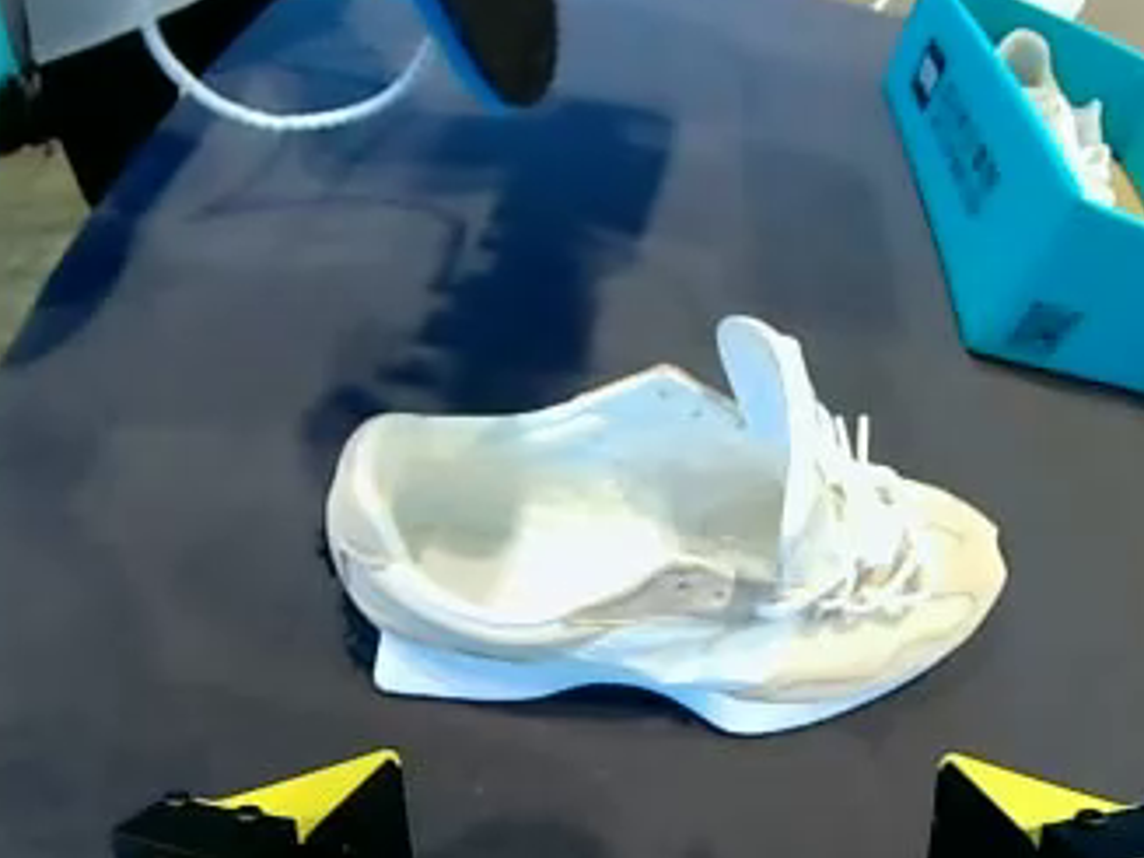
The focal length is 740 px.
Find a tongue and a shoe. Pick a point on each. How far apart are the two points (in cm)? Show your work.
Tongue: at (767, 372), depth: about 20.2 cm
Shoe: at (729, 499), depth: about 27.5 cm
Offset across the image: about 3.5 cm
Depth offset = 27.5 - 20.2 = 7.3 cm
Distance = sqrt(offset across the image^2 + depth offset^2) = sqrt(3.5^2 + 7.3^2) = 8.1 cm
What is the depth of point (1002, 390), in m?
0.441
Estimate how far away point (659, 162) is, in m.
0.492
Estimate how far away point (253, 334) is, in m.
0.368
